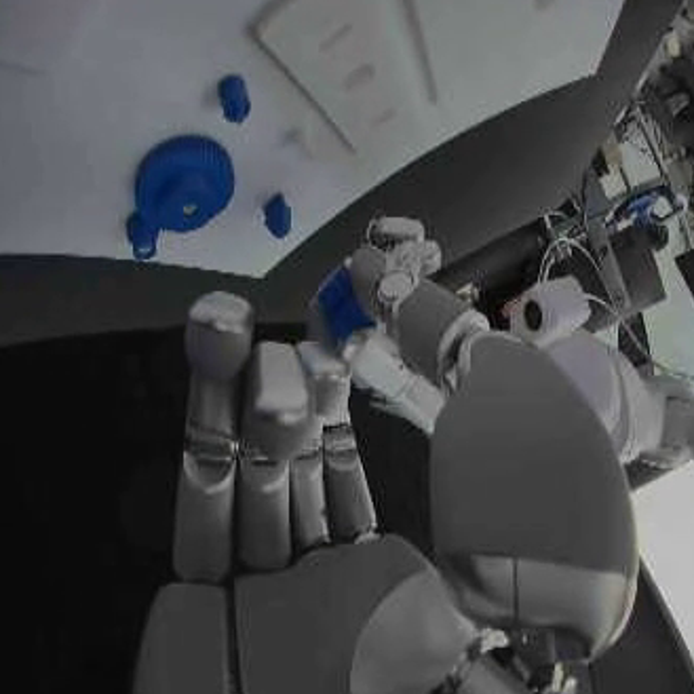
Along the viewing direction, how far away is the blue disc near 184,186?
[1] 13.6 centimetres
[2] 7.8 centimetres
1
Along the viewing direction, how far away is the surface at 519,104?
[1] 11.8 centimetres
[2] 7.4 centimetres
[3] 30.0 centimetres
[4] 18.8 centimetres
4
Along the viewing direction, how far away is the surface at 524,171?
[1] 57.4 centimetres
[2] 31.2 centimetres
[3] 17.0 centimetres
2
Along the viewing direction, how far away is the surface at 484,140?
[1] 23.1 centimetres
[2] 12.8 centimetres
1
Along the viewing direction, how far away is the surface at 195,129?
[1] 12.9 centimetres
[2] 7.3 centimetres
1
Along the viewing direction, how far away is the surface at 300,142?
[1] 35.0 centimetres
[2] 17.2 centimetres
2
